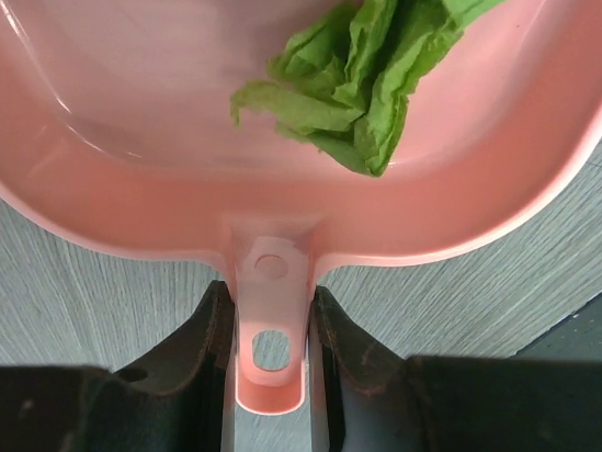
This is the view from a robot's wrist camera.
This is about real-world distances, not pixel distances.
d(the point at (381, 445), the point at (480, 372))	2 cm
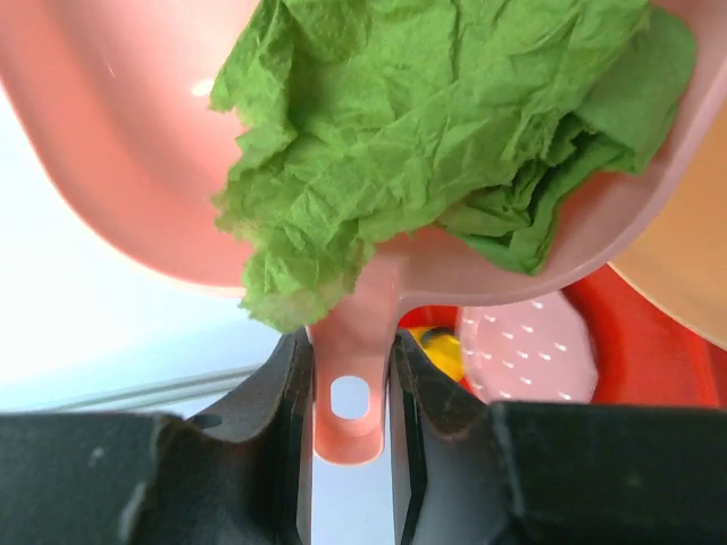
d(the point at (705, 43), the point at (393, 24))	6 cm
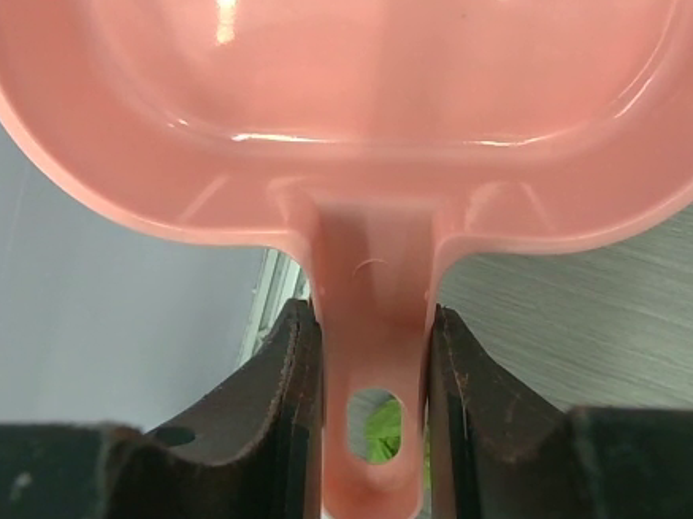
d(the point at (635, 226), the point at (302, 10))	8 cm
